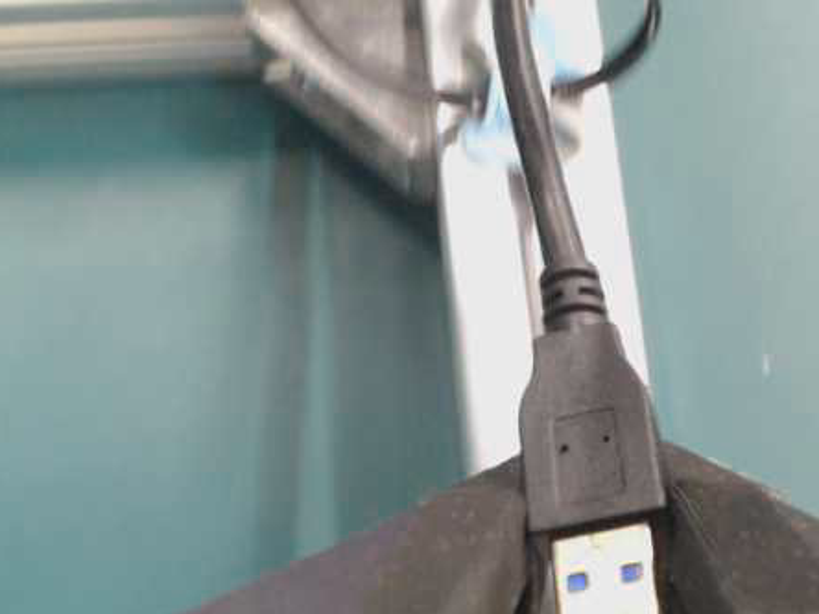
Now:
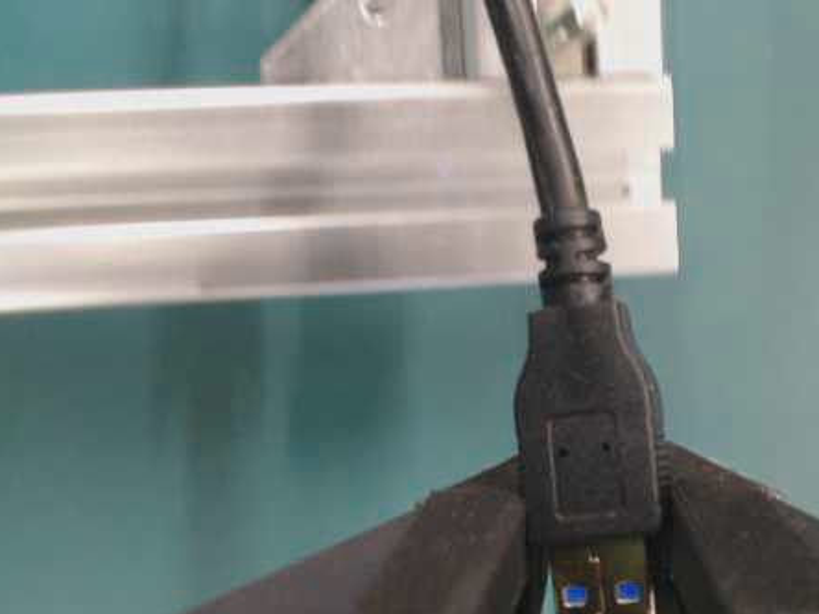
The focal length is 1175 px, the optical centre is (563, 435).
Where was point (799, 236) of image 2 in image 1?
out of view
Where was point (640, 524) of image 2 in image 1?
moved
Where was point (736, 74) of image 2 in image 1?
out of view
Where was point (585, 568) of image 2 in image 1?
moved
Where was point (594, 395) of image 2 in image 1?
moved
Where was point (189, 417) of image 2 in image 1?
out of view
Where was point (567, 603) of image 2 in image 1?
moved
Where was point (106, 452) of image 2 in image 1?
out of view
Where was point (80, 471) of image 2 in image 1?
out of view
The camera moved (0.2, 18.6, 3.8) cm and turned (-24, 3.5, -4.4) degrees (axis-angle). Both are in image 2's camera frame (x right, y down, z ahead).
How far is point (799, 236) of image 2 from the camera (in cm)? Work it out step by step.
Same point in image 1: out of view, so can't triangulate
Depth ≈ 21.2 cm
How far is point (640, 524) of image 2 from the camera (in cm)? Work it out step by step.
Same point in image 1: it moved, so can't triangulate
Depth ≈ 11.4 cm
